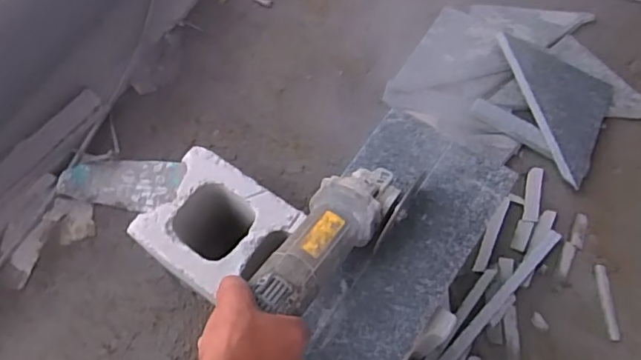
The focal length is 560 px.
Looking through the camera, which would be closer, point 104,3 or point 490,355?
point 490,355

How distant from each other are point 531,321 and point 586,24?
1.760 ft

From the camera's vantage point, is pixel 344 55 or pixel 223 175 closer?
pixel 223 175

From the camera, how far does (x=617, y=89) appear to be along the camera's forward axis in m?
0.94

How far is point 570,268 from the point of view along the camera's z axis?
0.84 m

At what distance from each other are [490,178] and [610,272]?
31.2cm

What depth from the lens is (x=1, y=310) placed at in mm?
838

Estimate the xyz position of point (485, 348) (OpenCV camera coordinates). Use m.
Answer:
(0.233, 0.238, 0.797)

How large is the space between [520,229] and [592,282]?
12.6cm

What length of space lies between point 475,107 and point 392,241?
383 millimetres

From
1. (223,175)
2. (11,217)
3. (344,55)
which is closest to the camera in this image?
(223,175)

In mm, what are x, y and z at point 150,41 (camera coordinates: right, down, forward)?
(-301, -246, 998)

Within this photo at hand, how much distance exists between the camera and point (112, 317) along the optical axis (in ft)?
2.72

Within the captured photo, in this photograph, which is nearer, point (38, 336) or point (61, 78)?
point (38, 336)

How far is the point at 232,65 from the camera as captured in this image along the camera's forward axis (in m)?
0.99

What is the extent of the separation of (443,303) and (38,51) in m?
0.76

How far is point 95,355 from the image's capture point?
810 millimetres

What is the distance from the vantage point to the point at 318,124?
0.95 m

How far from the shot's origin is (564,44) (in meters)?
0.98

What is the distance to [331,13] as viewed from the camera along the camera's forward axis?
3.353 feet

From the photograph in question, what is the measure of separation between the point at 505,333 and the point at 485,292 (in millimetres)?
63

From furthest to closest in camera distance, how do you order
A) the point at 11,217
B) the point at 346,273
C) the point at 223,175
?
the point at 11,217
the point at 223,175
the point at 346,273

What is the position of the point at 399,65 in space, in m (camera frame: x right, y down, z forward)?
(0.134, -0.195, 0.959)
